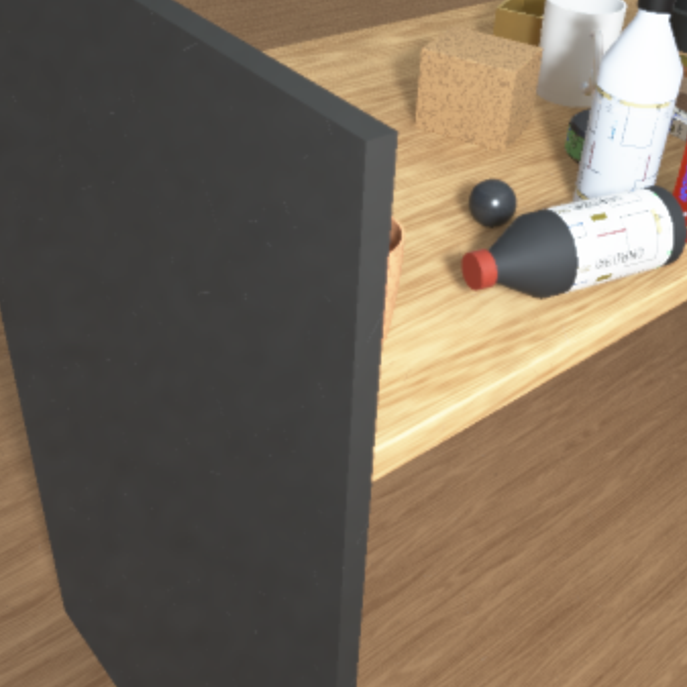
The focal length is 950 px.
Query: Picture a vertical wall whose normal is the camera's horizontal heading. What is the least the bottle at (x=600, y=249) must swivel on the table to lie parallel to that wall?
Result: 25°.
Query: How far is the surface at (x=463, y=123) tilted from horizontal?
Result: 90°.
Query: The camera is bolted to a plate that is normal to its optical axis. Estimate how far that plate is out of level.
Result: 52°.
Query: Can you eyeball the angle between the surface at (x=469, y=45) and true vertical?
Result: 90°.
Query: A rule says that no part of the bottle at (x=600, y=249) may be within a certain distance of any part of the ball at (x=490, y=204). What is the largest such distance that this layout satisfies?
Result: 4.6 cm.
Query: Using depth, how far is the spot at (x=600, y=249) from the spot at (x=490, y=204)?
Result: 12.1 cm.
